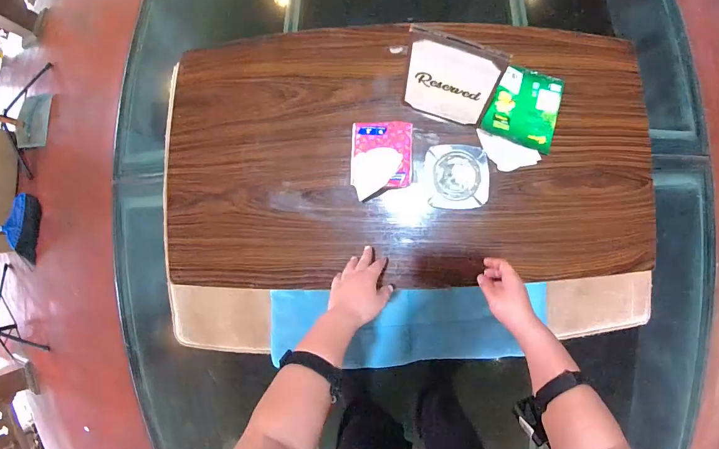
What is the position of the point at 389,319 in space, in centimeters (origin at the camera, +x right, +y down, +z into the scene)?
(7.3, 24.7, 97.6)

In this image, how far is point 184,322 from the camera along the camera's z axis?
3.802ft

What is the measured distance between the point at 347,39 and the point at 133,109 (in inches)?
37.33

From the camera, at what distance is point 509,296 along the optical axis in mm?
482

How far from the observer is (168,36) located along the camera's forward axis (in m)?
1.31

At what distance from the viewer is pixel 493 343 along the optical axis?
92.4cm

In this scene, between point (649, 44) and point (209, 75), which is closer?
point (209, 75)

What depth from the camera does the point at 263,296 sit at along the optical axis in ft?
3.69

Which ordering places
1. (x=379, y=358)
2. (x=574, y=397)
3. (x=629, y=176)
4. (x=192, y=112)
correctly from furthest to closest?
(x=379, y=358), (x=192, y=112), (x=629, y=176), (x=574, y=397)

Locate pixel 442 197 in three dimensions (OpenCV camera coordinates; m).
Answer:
(0.142, -0.047, 0.642)

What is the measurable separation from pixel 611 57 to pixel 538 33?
0.513 feet

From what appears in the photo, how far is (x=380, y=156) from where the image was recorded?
594 mm

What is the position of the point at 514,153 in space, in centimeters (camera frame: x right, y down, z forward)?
(26.8, -12.4, 61.9)

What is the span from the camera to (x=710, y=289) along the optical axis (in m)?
0.90

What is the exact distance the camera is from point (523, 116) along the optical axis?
61.9 centimetres

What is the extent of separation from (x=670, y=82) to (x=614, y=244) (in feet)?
3.05

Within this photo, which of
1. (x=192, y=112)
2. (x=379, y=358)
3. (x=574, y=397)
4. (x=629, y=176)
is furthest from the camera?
(x=379, y=358)

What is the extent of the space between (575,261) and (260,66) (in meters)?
0.70

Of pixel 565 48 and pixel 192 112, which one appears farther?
pixel 192 112

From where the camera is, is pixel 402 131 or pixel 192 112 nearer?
pixel 402 131

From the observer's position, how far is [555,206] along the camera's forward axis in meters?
0.60

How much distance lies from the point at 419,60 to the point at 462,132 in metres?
0.17

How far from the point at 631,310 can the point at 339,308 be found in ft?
3.17
